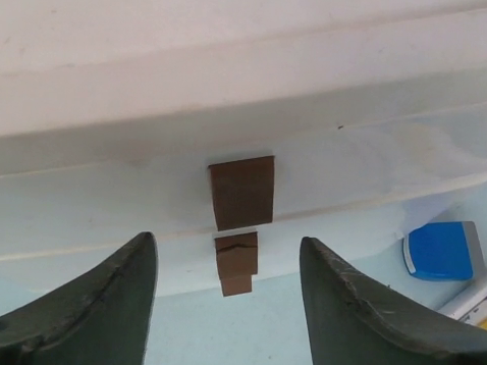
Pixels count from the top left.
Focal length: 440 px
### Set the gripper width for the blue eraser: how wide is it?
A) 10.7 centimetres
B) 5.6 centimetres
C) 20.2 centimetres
B

